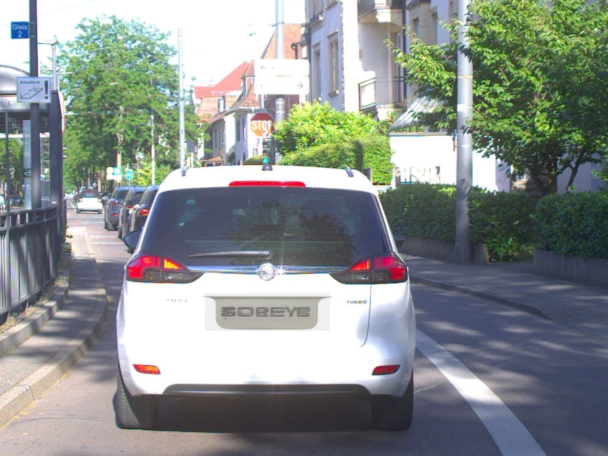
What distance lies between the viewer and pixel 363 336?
29.2ft

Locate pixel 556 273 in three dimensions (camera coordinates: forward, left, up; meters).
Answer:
(24.29, -3.88, -0.70)

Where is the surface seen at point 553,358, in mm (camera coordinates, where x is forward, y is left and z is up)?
(14140, -2236, -1156)

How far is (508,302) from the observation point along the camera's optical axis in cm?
2081

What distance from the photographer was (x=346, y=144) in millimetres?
43006

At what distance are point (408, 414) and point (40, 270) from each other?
696 centimetres

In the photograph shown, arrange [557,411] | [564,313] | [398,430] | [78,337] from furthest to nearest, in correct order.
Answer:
[564,313], [78,337], [557,411], [398,430]

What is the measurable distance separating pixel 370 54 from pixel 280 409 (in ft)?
168

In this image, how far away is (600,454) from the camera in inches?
360

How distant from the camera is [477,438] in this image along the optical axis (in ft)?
31.6

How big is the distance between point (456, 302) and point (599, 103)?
4.34 m

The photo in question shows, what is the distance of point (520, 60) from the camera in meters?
28.1

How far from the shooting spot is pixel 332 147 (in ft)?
145

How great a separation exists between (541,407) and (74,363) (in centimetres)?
373

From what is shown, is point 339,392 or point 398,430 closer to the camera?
point 339,392

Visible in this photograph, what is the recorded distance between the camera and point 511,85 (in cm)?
2818

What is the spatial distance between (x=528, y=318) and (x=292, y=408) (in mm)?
9171

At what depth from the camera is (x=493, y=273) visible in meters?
25.4

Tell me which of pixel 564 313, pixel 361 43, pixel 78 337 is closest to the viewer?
pixel 78 337

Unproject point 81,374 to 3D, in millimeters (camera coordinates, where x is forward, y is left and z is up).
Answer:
(12518, 1768, -1156)

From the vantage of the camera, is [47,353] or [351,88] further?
[351,88]

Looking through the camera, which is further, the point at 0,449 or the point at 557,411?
the point at 557,411

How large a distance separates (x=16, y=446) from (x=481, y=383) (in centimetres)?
432
